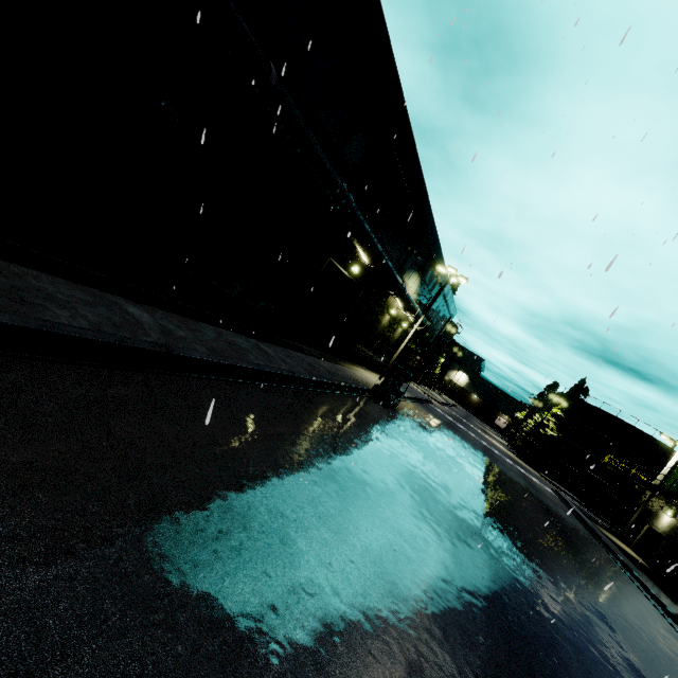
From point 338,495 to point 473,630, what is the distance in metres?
2.76

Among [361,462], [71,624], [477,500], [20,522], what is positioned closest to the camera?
[71,624]

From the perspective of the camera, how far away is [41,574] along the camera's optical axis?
2.46m

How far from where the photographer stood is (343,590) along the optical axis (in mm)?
4164

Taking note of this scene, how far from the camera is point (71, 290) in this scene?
255 inches

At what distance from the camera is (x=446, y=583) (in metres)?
5.80

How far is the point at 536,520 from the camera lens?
51.2 feet

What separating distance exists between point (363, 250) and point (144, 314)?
10.1 metres

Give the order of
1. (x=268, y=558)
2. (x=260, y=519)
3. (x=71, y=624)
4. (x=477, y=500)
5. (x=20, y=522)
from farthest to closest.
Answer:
(x=477, y=500), (x=260, y=519), (x=268, y=558), (x=20, y=522), (x=71, y=624)

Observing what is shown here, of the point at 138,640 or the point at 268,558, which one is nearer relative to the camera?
the point at 138,640

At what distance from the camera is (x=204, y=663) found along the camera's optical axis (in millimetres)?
2584

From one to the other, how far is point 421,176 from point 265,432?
16.0 m

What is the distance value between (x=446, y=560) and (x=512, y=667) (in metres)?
1.81

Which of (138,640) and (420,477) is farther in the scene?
(420,477)

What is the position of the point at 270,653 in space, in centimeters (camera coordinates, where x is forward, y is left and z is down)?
(295, 60, 274)

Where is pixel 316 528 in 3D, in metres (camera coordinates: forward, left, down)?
(4.95, 0.33, 2.76)

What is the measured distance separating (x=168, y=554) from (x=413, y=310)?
923 inches

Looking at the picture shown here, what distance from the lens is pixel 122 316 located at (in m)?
6.86

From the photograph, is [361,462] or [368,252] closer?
[361,462]

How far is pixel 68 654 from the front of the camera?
7.13ft

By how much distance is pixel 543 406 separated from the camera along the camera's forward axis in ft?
234

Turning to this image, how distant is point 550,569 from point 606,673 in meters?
3.99

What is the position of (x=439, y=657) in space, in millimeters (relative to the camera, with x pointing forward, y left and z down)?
(4133, -1220, 3881)
